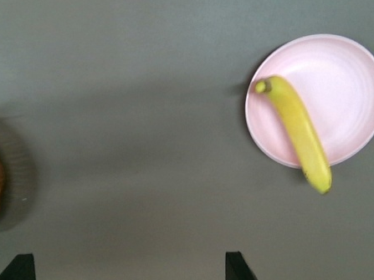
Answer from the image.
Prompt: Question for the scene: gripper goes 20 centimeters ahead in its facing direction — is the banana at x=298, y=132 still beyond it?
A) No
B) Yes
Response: B

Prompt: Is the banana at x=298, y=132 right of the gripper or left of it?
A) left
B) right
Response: B

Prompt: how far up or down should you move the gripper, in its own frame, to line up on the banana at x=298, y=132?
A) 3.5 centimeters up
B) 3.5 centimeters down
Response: A

